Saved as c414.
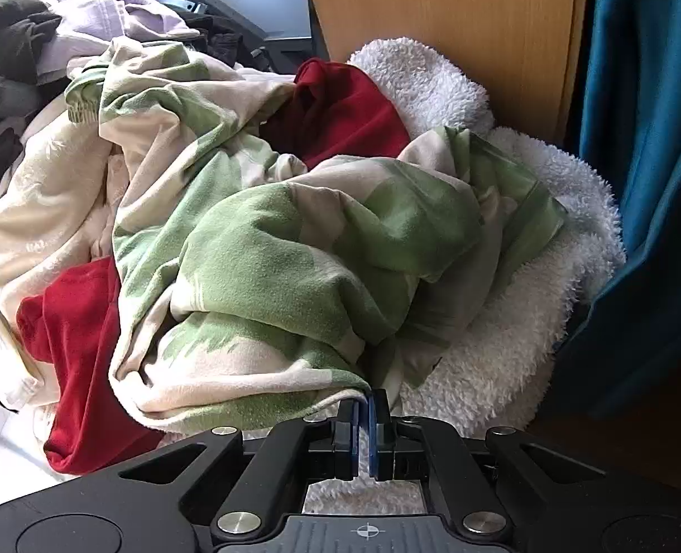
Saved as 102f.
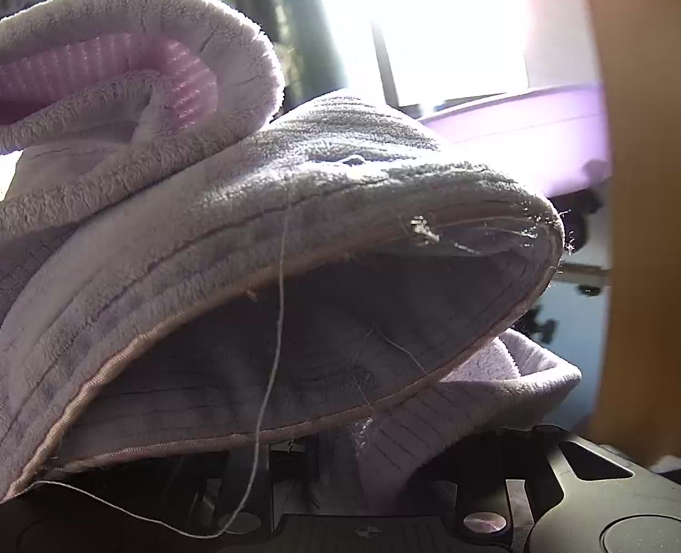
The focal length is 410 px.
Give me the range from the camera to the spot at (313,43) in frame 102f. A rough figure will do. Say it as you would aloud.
One hundred forty centimetres
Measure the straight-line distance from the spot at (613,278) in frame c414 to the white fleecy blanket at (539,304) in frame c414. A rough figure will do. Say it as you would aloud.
Seven centimetres
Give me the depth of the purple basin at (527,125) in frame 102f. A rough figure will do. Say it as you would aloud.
Fifty-five centimetres
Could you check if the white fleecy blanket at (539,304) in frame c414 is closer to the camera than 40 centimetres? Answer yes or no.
Yes
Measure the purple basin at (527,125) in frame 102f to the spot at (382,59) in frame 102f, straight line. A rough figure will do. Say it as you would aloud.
Eighty-four centimetres
